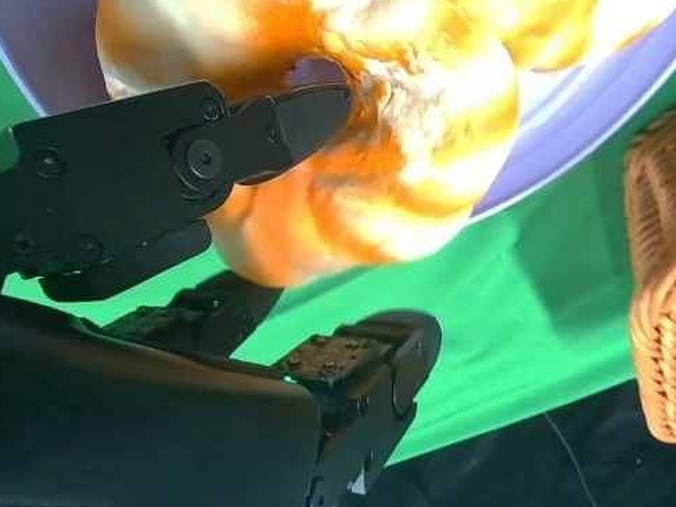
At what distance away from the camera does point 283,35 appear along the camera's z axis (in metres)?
0.106

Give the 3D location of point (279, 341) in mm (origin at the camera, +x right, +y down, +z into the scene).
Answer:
(-30, 45, 274)

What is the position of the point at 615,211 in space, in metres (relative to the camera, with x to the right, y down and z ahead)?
(0.132, -0.020, 0.256)

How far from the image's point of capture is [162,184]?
8.0 centimetres

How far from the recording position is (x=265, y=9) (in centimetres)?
10.2

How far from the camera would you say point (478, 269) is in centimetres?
26.4

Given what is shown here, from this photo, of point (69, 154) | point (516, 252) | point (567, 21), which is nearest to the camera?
point (69, 154)

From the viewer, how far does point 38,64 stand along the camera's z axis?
13.4 cm

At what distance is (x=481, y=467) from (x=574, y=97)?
2.269 ft

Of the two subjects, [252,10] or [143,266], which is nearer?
[143,266]

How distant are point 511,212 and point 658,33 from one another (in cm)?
9.0

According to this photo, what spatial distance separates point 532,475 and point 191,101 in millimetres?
787

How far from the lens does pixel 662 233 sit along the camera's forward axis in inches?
7.40

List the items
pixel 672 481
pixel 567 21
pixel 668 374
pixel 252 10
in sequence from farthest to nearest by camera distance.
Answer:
pixel 672 481 > pixel 668 374 > pixel 567 21 > pixel 252 10

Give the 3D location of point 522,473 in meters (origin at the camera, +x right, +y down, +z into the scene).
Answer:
(0.257, 0.305, 0.741)

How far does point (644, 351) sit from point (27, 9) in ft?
0.744

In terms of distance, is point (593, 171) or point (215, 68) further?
point (593, 171)

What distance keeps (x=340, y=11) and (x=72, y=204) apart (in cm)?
6.1

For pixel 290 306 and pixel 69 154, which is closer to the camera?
pixel 69 154

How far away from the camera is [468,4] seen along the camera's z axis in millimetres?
108

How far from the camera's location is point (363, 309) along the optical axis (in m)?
0.268

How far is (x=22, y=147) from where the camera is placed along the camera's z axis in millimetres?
65

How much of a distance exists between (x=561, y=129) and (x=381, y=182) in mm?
106
